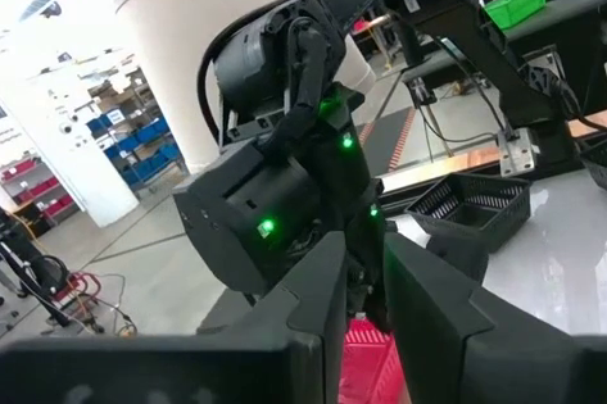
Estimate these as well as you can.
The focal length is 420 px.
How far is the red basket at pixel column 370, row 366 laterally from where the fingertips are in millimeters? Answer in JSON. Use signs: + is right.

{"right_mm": 32}

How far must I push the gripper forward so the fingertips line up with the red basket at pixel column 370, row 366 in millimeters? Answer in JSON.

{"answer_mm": 230}

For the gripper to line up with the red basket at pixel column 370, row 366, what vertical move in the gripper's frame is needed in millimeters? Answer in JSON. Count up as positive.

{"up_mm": -266}

